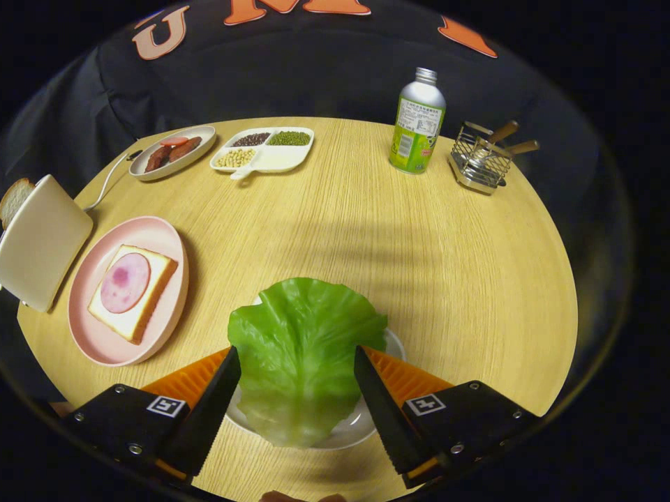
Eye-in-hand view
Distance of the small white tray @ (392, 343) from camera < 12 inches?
Yes
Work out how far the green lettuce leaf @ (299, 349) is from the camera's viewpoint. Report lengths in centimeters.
That's 13.1 centimeters.
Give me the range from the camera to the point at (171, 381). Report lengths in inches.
2.9 inches or so.
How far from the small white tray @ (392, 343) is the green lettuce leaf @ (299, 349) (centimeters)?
They're about 7.3 centimeters apart.
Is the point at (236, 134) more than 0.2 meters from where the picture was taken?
Yes
